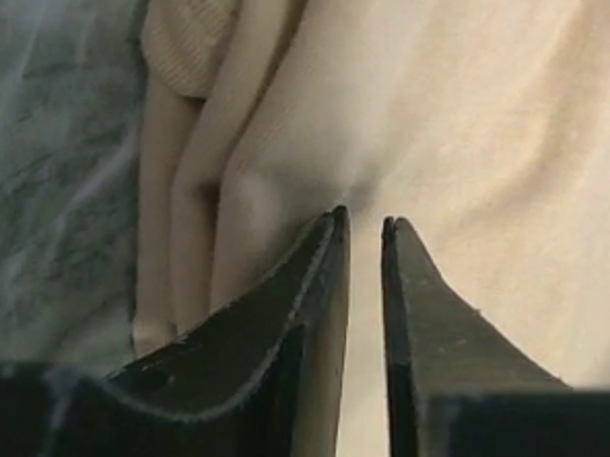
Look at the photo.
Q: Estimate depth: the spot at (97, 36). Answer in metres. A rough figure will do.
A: 0.12 m
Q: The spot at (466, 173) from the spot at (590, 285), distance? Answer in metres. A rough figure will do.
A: 0.10 m
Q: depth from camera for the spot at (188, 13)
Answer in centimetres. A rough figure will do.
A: 12 cm
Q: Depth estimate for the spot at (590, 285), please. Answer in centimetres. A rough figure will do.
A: 26 cm
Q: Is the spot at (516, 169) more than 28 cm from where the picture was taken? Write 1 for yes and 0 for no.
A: 0
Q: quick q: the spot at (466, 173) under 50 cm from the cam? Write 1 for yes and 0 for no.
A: 1
